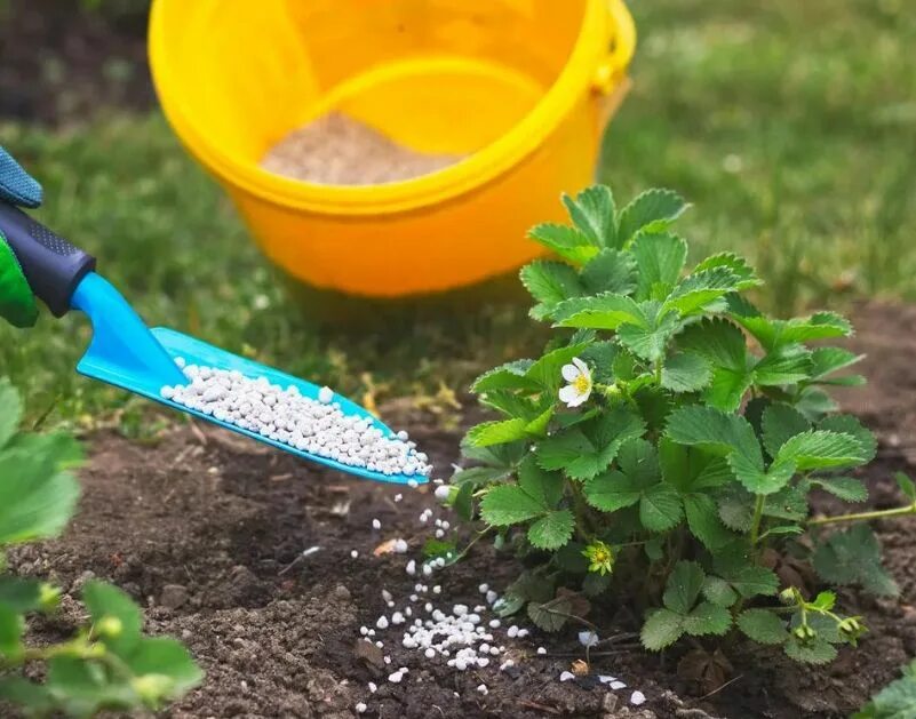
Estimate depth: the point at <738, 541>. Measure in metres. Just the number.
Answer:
0.86
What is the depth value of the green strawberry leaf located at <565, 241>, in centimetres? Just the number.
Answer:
90
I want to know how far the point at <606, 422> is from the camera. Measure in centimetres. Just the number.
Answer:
85
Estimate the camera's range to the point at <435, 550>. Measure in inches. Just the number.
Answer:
36
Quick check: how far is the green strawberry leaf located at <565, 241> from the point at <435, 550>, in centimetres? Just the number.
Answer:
16
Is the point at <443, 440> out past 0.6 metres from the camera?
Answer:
yes
